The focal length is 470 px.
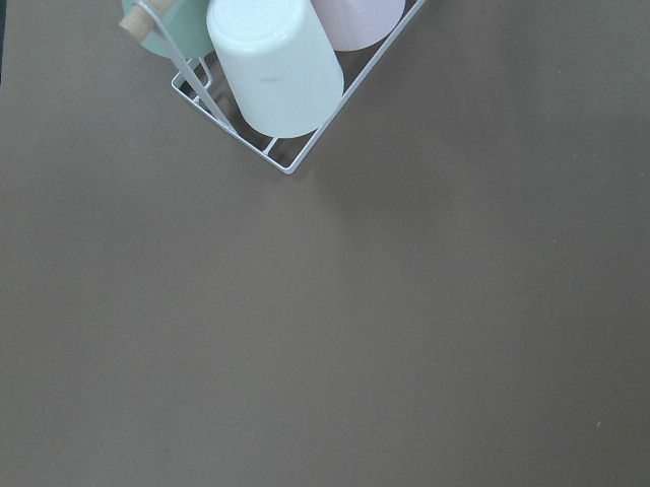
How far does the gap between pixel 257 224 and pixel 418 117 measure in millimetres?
166

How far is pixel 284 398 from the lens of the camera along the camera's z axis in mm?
386

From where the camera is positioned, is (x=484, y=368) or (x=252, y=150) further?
(x=252, y=150)

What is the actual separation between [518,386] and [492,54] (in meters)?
0.279

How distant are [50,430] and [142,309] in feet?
0.416

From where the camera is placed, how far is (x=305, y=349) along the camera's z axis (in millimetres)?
389

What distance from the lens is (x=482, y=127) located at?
1.312 feet

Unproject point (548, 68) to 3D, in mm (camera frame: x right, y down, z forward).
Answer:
(190, -152, 402)

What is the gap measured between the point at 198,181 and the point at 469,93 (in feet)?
0.805

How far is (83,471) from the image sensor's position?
0.390 meters

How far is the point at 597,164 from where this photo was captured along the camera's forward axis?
15.35 inches

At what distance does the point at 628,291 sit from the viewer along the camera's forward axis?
1.237ft

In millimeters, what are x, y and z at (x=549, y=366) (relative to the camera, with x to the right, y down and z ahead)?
(178, 96, 375)

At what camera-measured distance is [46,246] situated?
0.414 m

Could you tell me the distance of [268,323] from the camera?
393 mm

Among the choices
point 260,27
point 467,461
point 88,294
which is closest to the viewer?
point 260,27

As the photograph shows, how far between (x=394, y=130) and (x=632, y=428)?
30.3 cm

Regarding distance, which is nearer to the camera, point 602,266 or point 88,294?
point 602,266

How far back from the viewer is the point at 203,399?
390mm

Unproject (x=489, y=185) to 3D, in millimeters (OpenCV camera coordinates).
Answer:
(136, -51, 394)

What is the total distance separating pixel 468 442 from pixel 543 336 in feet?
0.340

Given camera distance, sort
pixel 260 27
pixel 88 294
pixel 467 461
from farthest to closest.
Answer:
pixel 88 294 → pixel 467 461 → pixel 260 27
